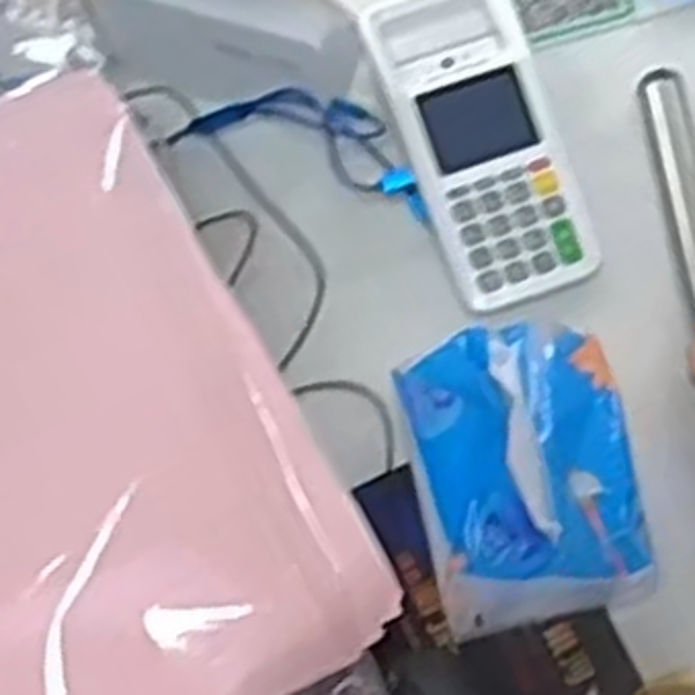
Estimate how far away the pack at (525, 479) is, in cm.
62.2
